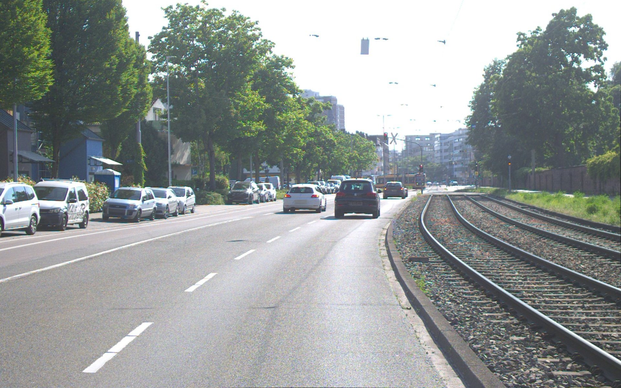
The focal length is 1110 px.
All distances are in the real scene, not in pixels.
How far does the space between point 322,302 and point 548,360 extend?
180 inches

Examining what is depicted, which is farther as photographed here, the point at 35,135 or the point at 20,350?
the point at 35,135

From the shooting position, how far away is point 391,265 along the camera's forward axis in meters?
19.5

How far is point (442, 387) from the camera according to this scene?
8171 mm

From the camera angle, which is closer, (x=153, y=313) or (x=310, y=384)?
(x=310, y=384)

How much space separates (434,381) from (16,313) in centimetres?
579

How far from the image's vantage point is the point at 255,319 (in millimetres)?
11907

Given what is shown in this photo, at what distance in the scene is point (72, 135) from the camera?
56530 mm

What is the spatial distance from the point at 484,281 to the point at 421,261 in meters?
3.88

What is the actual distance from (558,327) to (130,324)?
4315mm

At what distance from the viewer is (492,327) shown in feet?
36.8

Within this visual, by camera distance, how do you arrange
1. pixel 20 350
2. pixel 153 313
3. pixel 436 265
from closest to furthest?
pixel 20 350 → pixel 153 313 → pixel 436 265

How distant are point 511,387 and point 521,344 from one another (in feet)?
7.99

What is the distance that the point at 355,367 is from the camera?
8.94 meters

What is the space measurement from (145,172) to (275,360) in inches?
2328

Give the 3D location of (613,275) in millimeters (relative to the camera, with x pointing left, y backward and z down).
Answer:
(-4900, -17819, 1367)

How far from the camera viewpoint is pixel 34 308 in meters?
12.8

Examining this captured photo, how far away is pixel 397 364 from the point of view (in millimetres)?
9122

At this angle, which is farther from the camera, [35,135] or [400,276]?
[35,135]

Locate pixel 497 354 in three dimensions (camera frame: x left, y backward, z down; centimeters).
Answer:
(-160, -936, 138)

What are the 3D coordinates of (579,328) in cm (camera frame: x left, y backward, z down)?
(-281, -1152, 143)

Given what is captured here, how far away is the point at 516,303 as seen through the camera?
13.2 m

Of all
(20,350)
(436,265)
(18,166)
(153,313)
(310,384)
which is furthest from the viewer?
(18,166)
